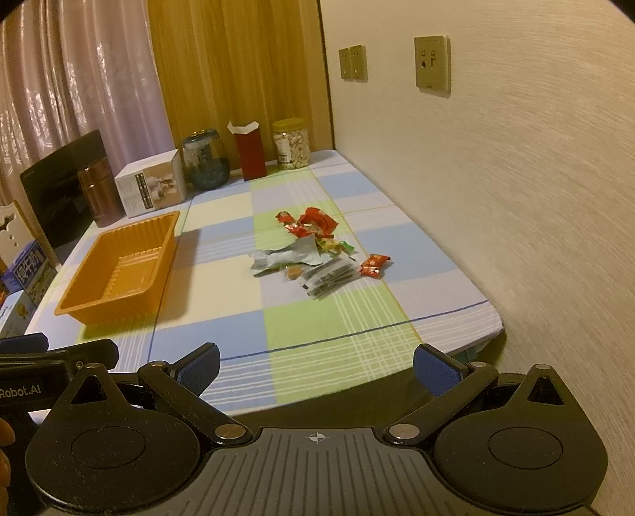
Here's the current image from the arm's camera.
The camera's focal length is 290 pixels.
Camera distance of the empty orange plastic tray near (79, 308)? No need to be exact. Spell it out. Thirty-six centimetres
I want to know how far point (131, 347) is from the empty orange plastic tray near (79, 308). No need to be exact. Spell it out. Eleven centimetres
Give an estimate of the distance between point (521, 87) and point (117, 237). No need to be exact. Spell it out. Seventy-five centimetres
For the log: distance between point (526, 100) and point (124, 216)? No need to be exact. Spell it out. Ninety-seven centimetres
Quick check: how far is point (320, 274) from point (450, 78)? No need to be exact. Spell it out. Thirty-three centimetres
